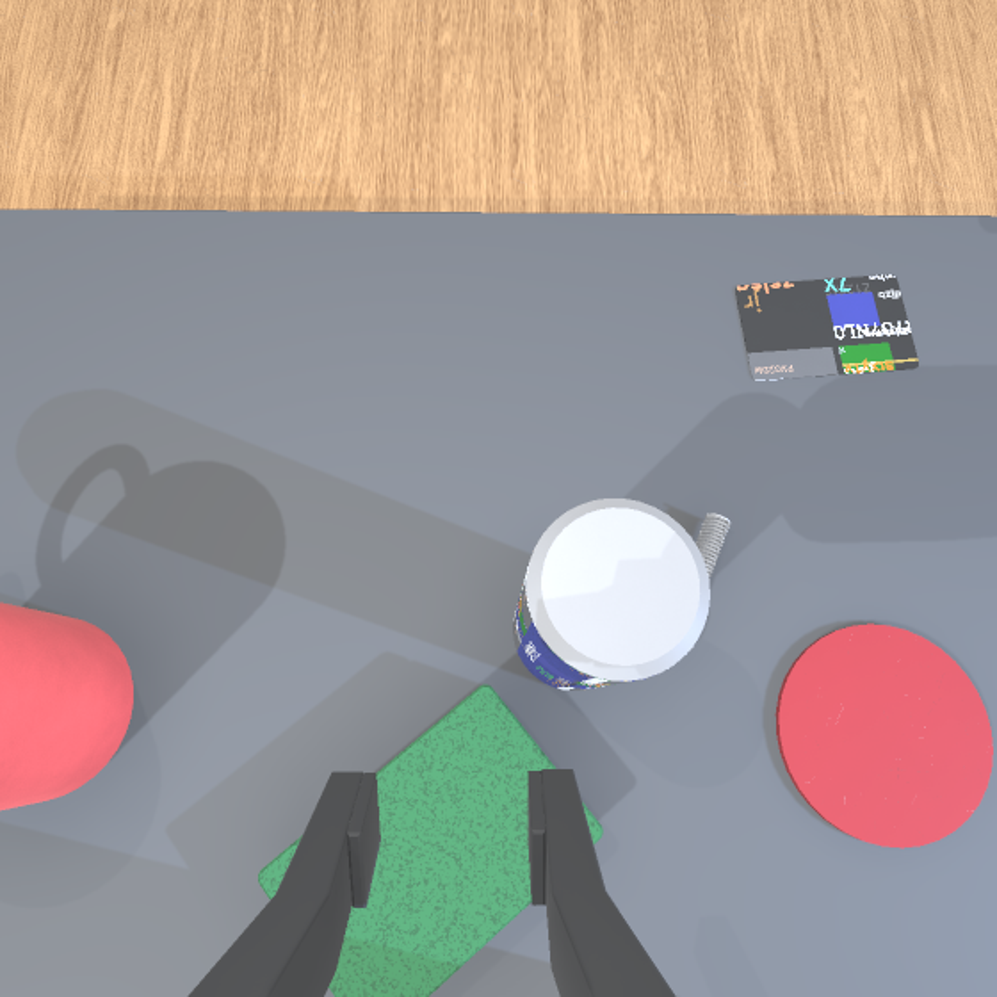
Find the offset of the card at (x=825, y=328) from the fingertip point, expressed in the gripper frame.
right 0.176 metres; up 0.080 metres; forward 0.269 metres
I need to know whether the coaster at (x=883, y=736) is less than 0.3 metres from the hand's fingertips. Return a boolean.
true
Would the jaws have to travel up or down in the wrist-cam image to be aimed directly at the sponge at (x=442, y=853)?
down
